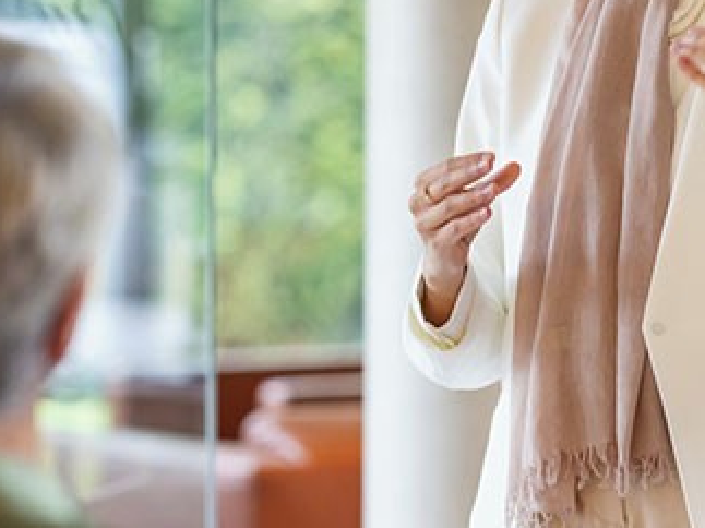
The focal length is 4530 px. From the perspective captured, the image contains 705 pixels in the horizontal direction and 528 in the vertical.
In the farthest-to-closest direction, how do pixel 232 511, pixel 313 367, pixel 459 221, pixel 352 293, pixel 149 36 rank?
pixel 352 293 → pixel 313 367 → pixel 232 511 → pixel 149 36 → pixel 459 221

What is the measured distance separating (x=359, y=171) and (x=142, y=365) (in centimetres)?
911

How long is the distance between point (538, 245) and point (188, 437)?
147 centimetres

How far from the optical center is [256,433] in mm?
8527

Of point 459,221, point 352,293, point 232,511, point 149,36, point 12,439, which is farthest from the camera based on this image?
point 352,293

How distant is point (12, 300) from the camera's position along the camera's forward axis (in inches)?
95.3

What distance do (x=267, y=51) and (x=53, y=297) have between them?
12622mm

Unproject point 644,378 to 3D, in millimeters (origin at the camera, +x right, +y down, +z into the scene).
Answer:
(294, 115, 4571)

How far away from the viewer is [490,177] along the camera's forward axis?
4540 mm

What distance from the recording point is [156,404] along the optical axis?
6114 mm

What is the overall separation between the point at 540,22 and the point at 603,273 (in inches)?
15.5

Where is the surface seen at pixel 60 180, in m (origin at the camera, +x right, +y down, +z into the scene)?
(-0.16, -0.05, 2.44)

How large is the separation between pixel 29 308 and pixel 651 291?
2.19m

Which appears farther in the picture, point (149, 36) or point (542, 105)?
point (149, 36)

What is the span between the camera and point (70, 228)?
8.06 ft

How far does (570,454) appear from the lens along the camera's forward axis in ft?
14.9

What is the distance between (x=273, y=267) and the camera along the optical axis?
15219 mm

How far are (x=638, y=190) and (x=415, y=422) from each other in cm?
197

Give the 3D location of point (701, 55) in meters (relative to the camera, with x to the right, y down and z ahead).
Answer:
(0.32, -0.19, 4.14)

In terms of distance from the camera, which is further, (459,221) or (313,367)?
(313,367)

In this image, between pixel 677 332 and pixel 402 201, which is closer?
pixel 677 332

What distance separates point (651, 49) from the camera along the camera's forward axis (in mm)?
4663

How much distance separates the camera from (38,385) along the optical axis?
246 centimetres
